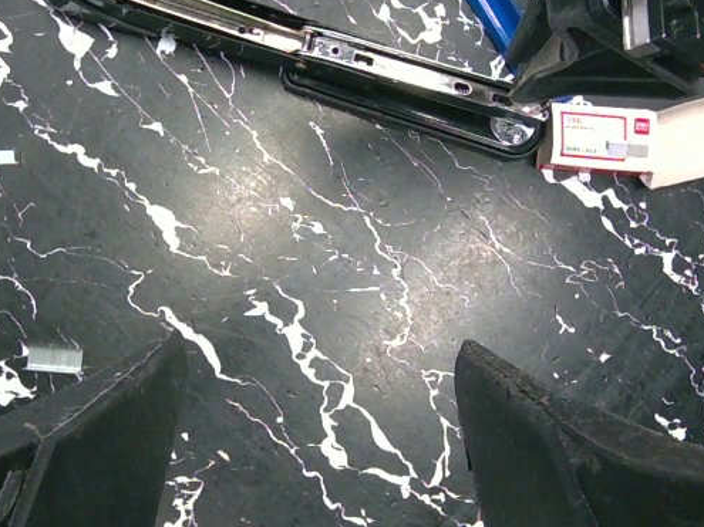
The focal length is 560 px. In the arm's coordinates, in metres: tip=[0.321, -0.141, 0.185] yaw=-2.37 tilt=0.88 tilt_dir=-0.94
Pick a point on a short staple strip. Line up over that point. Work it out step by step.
Short staple strip: at (56, 355)
Where the gripper would land: (272, 313)
Error right in the image ≈ -0.116 m
Error up in the image ≈ -0.022 m
Image right, in the arm's axes = (cos(yaw), sin(yaw)) = (cos(-2.37), sin(-2.37)) = (-0.717, -0.697)
Image up, in the arm's axes = (-sin(yaw), cos(yaw)) = (0.697, -0.717)
Move = error right × image right + error up × image up = -0.116 × (-0.717, -0.697) + (-0.022) × (0.697, -0.717) = (0.068, 0.097) m
Target = tip + move = (0.321, -0.141) + (0.068, 0.097) = (0.389, -0.044) m
Distance to move = √(0.068² + 0.097²) = 0.118 m
Lined up before the move (within 0.02 m)? 0.118 ≥ 0.02, so no
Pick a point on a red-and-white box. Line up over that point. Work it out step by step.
Red-and-white box: at (602, 134)
Where the gripper would land: (272, 313)
Error right in the image ≈ 0.193 m
Error up in the image ≈ 0.105 m
Image right, in the arm's axes = (cos(yaw), sin(yaw)) = (cos(-2.37), sin(-2.37)) = (-0.717, -0.697)
Image up, in the arm's axes = (-sin(yaw), cos(yaw)) = (0.697, -0.717)
Move = error right × image right + error up × image up = 0.193 × (-0.717, -0.697) + 0.105 × (0.697, -0.717) = (-0.065, -0.210) m
Target = tip + move = (0.321, -0.141) + (-0.065, -0.210) = (0.256, -0.351) m
Distance to move = √((-0.065)² + (-0.210)²) = 0.220 m
Lined up before the move (within 0.02 m)? 0.220 ≥ 0.02, so no
